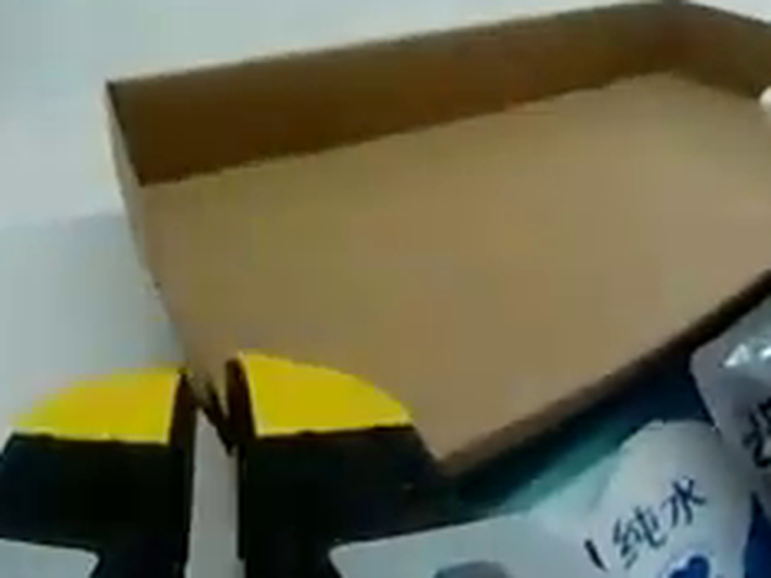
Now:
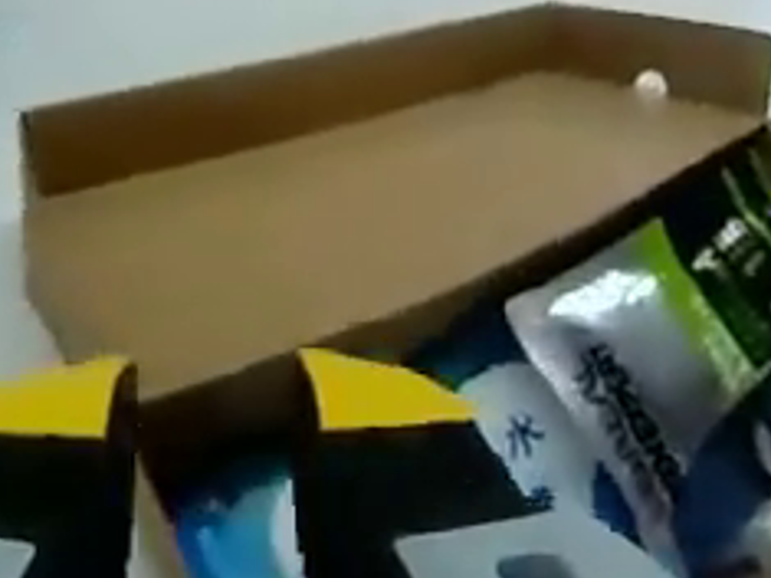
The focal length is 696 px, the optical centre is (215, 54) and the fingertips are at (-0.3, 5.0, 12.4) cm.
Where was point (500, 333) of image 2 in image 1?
[683, 390]
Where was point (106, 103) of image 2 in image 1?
[206, 77]
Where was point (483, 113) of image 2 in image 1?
[607, 115]
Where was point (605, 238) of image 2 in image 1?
out of view
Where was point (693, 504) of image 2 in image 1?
out of view
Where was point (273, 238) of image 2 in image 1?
[395, 238]
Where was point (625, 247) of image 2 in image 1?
out of view
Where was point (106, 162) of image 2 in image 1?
[208, 151]
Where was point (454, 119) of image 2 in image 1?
[577, 120]
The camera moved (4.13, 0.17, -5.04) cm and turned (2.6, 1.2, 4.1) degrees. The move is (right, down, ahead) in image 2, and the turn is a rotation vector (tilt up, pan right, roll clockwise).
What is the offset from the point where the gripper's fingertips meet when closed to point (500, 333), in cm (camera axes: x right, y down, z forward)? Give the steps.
Same point in image 1: (683, 390)
Lens distortion: too large to triangulate
Depth by eye ≈ 20.7 cm
Right of the camera ≈ 9.6 cm
Down from the camera ≈ 9.4 cm
Offset = (right, down, depth) − fingertips = (9.6, 9.4, 20.7) − (-0.3, 5.0, 12.4) = (9.9, 4.4, 8.3) cm
Is that point where the fingertips would close? no
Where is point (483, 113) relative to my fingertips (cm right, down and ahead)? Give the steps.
Same point in image 1: (607, 115)
Lens distortion: too large to triangulate
Depth by eye ≈ 32.5 cm
Right of the camera ≈ 13.3 cm
Down from the camera ≈ 2.9 cm
Offset = (right, down, depth) − fingertips = (13.3, 2.9, 32.5) − (-0.3, 5.0, 12.4) = (13.6, -2.1, 20.1) cm
Is that point where the fingertips would close? no
